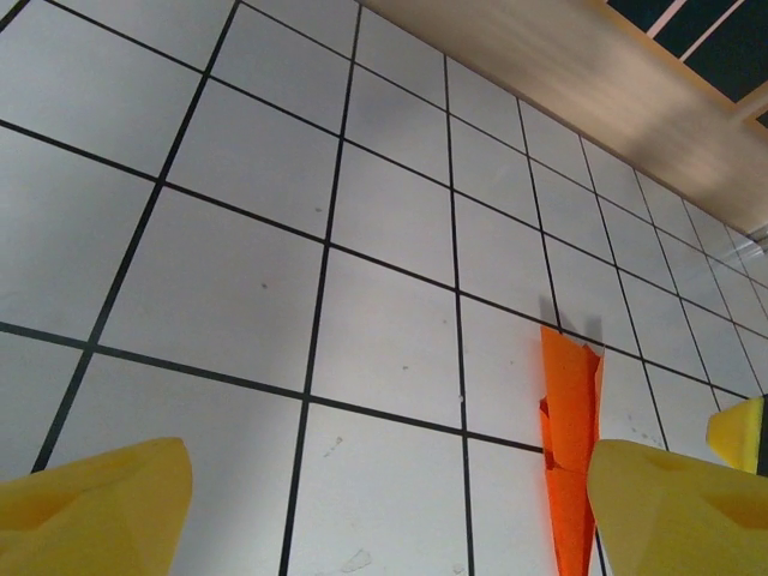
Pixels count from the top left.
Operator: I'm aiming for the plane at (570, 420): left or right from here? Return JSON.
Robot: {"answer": "right"}
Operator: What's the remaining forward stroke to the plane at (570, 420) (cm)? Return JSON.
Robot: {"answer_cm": 17.8}
